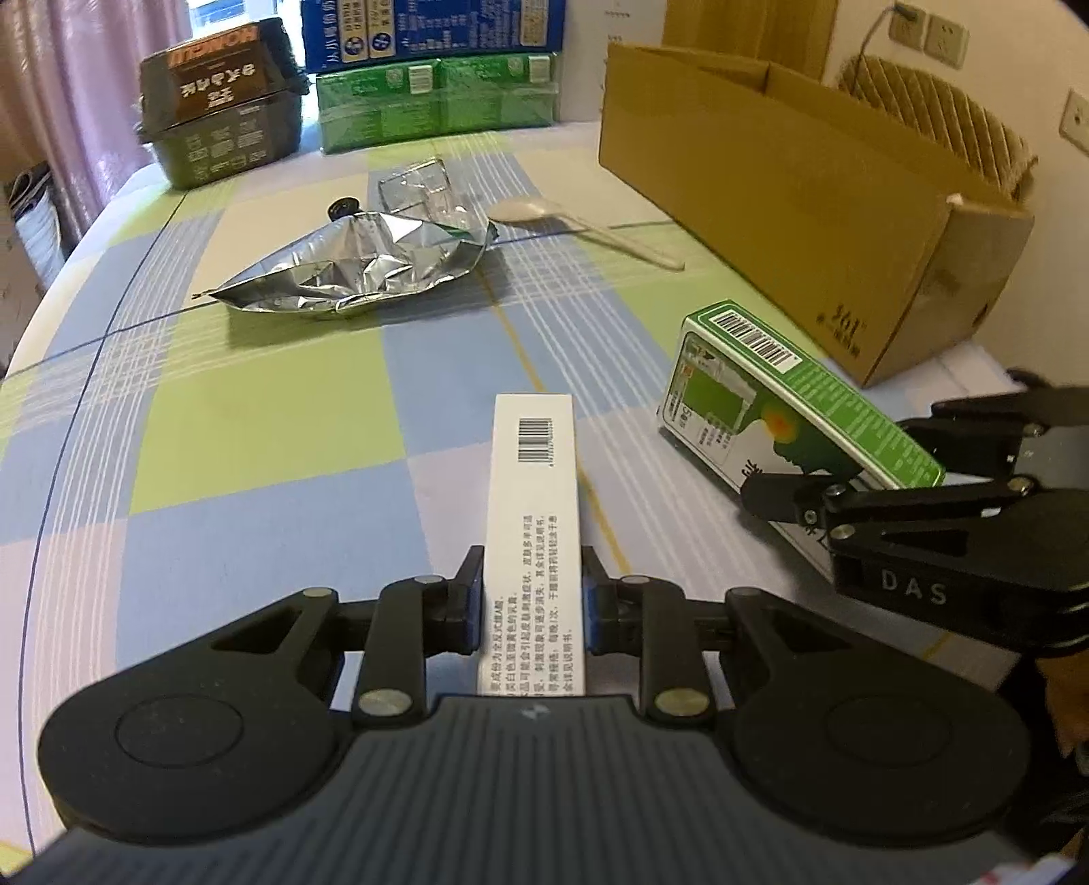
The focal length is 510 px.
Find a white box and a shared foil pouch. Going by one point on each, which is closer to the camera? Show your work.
White box: at (535, 504), depth ≈ 13.9 cm
Shared foil pouch: at (361, 266), depth ≈ 27.3 cm
Comparison: 13.9 < 27.3
Closer to the camera: white box
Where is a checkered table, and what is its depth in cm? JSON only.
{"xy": [273, 409], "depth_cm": 23.4}
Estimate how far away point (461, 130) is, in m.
0.487
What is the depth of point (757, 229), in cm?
29.5
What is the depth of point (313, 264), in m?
0.260
